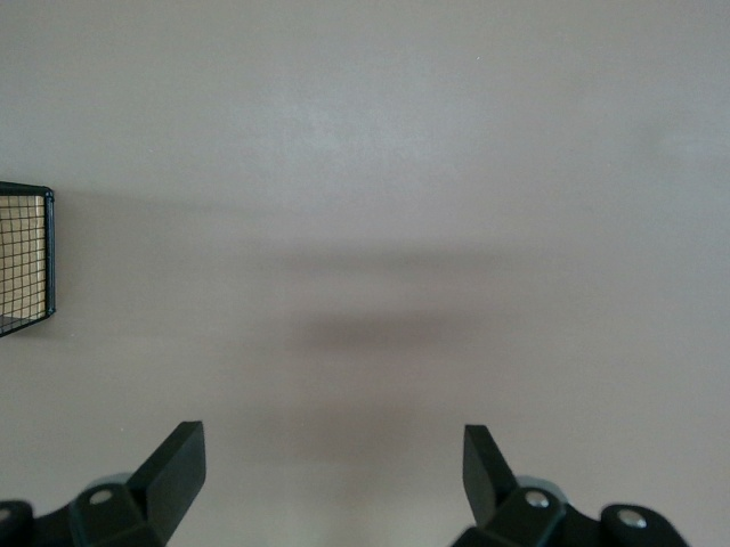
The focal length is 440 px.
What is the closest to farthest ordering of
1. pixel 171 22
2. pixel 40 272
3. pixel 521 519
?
pixel 521 519, pixel 171 22, pixel 40 272

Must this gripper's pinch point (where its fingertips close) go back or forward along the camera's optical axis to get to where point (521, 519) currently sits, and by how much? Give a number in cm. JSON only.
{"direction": "back", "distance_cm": 6.6}

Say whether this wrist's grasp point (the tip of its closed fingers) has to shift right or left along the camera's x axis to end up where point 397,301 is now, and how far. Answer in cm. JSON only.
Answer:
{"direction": "right", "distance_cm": 4.7}

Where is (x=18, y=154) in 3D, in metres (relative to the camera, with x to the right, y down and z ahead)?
(-0.406, -0.141, 0.508)

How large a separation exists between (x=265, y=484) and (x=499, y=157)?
51.9 cm

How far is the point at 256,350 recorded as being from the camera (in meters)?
0.557

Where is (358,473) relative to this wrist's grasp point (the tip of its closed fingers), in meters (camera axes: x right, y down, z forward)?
(-0.002, 0.207, 0.428)

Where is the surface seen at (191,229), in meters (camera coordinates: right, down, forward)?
(-0.212, -0.055, 0.528)

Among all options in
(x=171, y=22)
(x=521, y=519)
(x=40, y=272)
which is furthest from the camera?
(x=40, y=272)

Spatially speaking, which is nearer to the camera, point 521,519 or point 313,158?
point 521,519

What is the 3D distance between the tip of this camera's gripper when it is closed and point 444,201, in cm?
40.5

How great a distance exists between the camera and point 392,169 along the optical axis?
519 millimetres

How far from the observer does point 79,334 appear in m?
0.550

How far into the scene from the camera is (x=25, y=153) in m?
0.508

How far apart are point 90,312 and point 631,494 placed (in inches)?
29.81

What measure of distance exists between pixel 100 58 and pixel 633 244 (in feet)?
2.172

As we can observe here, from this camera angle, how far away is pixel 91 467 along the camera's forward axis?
1.913 ft

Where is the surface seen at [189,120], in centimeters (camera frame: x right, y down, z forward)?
(-20.5, -17.9, 50.5)

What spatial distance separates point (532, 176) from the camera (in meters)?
0.523

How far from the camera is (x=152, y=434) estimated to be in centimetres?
57.6

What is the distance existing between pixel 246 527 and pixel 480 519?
23.04 inches

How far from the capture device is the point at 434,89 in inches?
19.80

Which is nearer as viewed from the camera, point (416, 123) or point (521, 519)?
point (521, 519)

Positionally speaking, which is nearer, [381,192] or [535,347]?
[381,192]

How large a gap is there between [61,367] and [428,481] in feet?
1.646

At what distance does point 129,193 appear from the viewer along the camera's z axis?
0.519m

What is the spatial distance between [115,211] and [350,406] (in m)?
0.375
